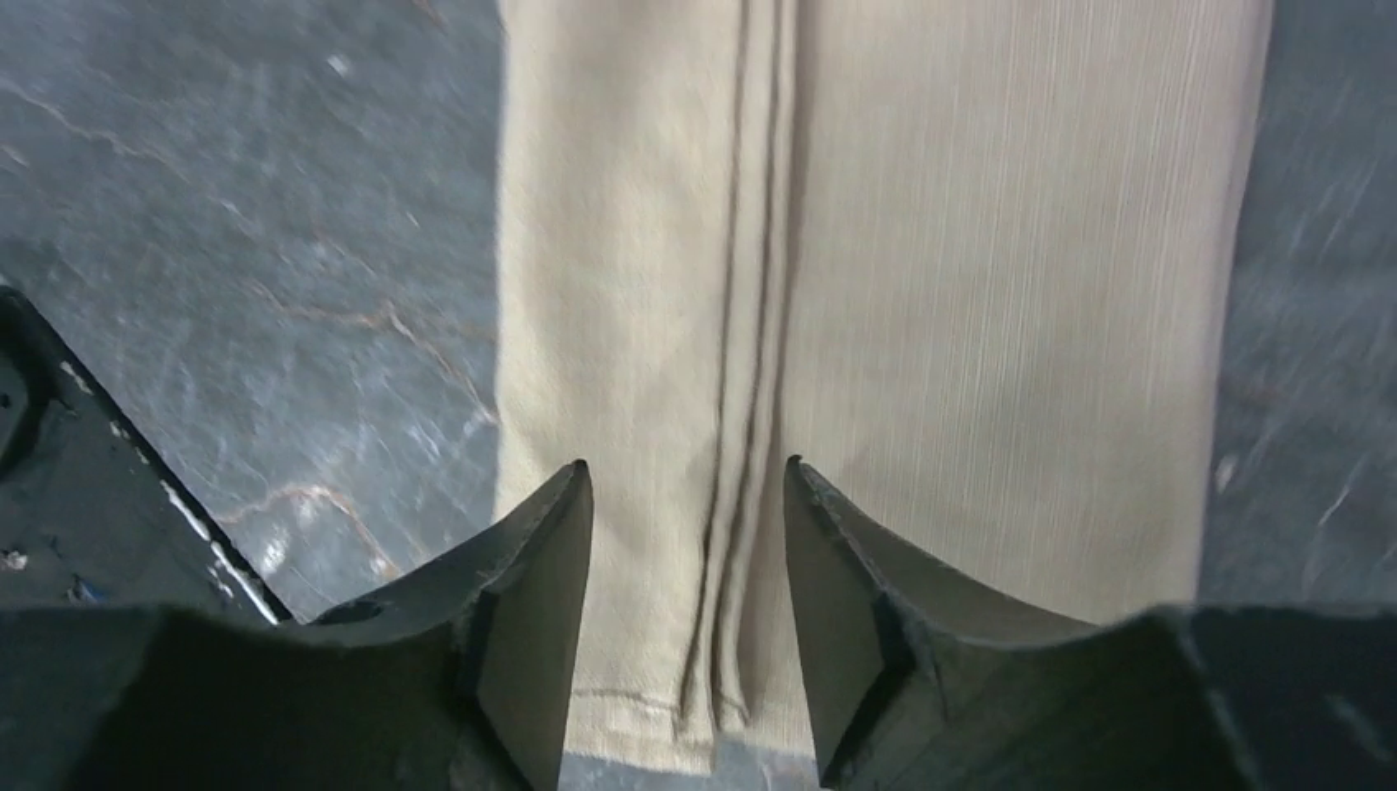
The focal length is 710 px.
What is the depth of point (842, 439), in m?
0.176
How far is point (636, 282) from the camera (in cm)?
18.0
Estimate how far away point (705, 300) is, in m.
0.174
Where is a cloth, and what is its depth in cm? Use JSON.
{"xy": [870, 210], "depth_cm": 17.1}
